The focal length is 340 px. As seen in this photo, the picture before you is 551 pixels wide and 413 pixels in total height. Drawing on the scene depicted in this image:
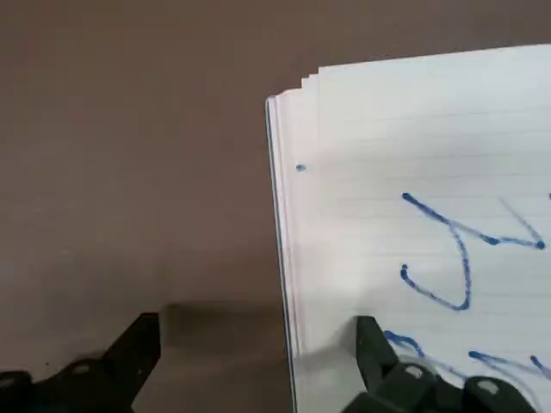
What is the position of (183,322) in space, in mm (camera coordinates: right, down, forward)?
(-43, 51, 154)

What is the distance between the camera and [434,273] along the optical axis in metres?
0.138

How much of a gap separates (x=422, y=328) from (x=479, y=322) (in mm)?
23

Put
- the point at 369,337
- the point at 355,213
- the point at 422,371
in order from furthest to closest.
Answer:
the point at 355,213, the point at 369,337, the point at 422,371

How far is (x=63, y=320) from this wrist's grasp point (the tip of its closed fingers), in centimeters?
9.4

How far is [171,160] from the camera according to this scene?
0.152 m

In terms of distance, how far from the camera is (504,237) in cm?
13.4

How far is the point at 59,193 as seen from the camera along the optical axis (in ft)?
0.513

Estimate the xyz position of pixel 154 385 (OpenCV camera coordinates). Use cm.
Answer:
(-5.8, 8.2, 15.6)

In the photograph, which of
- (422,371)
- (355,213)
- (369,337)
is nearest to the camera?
(422,371)

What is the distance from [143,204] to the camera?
154 mm

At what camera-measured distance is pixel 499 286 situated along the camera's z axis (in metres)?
0.135

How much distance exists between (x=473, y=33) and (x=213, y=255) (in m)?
0.147

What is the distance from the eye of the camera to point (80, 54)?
15.3cm

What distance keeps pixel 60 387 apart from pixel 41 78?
0.138 m

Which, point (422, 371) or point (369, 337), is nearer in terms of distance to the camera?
point (422, 371)

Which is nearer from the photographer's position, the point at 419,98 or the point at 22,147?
the point at 419,98

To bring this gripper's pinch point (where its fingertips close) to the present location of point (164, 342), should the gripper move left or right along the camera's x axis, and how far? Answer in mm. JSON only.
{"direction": "left", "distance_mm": 45}

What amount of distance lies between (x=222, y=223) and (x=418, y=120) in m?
0.094

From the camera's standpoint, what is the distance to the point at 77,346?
0.159 meters

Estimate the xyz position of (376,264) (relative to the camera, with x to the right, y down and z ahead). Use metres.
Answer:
(0.042, 0.022, 0.140)

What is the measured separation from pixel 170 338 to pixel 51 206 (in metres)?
0.085

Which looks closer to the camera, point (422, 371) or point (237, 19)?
point (422, 371)

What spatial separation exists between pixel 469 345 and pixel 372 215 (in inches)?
2.65

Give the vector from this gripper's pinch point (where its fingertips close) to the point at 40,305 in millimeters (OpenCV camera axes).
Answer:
(-105, -5, 3)

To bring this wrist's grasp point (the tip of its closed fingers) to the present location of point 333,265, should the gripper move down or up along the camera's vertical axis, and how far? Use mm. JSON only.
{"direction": "up", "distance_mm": 28}

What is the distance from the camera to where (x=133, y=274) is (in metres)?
0.155
